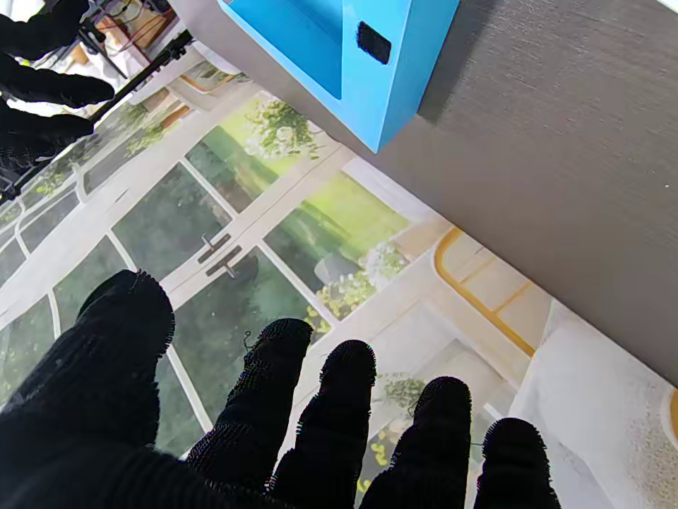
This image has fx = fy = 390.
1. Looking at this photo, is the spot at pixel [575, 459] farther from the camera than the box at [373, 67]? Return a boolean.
True
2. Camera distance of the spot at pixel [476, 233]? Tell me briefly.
The spot at pixel [476, 233] sits about 50.7 cm away.
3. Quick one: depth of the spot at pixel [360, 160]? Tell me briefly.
Close to 61.9 cm.
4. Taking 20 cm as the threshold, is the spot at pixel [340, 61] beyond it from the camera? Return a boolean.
True
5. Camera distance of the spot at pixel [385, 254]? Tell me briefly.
53.0 cm.
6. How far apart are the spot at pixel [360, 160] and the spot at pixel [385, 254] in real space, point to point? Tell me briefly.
That's roughly 17.5 cm.
